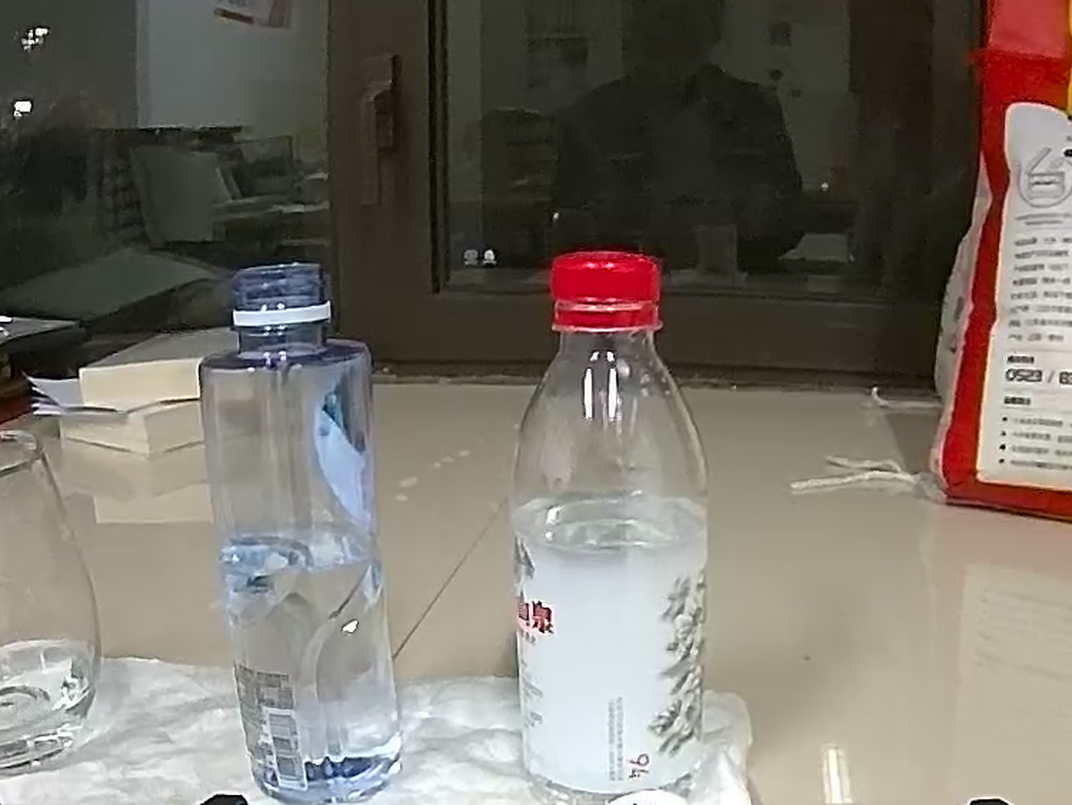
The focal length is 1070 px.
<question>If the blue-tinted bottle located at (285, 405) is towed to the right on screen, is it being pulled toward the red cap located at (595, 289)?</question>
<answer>Yes</answer>
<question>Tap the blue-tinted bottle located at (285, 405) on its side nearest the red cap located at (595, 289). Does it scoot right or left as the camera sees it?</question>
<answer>Left</answer>
